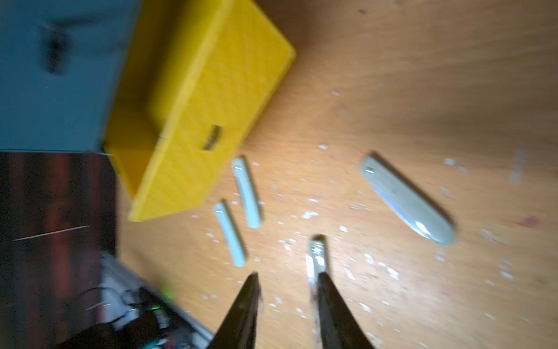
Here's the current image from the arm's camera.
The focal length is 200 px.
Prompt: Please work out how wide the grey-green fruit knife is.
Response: 1.0 inches

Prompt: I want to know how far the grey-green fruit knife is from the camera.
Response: 7.2 inches

